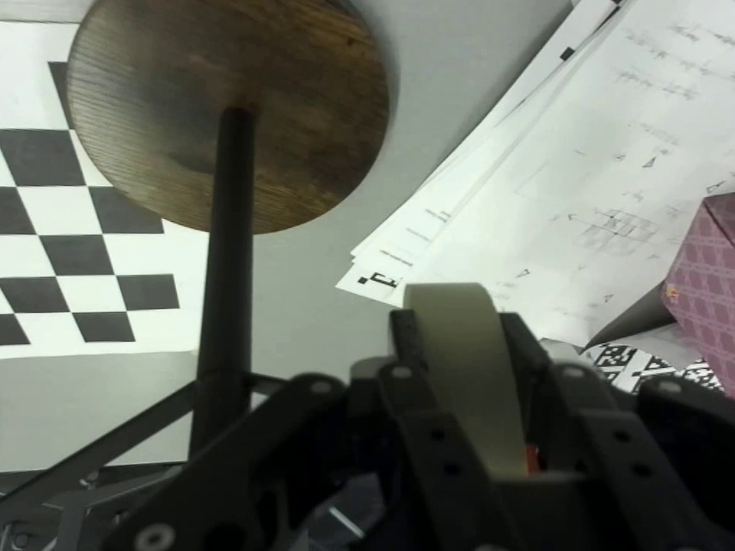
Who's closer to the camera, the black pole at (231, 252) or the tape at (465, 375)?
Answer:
the tape
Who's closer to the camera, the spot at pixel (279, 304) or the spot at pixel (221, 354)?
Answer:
the spot at pixel (221, 354)
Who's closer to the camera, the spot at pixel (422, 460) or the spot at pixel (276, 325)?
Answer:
the spot at pixel (422, 460)
